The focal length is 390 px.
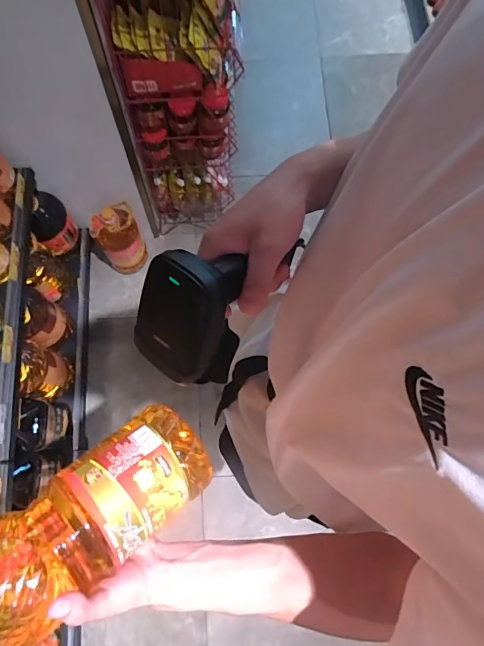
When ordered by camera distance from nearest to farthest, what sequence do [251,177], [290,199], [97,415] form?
1. [290,199]
2. [97,415]
3. [251,177]

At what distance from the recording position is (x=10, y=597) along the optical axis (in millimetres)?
294

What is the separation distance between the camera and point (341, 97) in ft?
5.667

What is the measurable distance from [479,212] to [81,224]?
131.8 centimetres

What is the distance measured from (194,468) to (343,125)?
1708mm

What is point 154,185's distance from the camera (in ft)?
4.173

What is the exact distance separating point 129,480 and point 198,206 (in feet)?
3.924

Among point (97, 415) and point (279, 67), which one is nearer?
point (97, 415)

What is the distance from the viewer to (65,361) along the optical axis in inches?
47.79

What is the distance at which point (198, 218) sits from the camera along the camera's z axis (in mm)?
1541

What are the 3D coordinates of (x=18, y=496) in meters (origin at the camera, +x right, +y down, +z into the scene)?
(-0.595, 0.458, 0.974)

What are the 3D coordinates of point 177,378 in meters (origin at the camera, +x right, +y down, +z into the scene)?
(-0.052, 0.043, 0.299)

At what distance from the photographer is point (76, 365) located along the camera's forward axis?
1258 mm

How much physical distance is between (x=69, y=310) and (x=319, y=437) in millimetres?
1140

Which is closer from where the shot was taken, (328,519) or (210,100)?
(328,519)

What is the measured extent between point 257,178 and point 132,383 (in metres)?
0.976

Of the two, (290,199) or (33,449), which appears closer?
(290,199)

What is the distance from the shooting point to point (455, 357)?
188 millimetres

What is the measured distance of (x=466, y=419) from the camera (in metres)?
0.181

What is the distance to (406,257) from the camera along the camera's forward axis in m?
0.219

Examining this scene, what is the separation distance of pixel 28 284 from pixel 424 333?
1.154m

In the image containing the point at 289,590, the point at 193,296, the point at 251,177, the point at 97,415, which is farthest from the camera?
the point at 251,177

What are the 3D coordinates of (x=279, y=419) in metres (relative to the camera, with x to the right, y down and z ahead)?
(0.032, 0.090, 0.369)
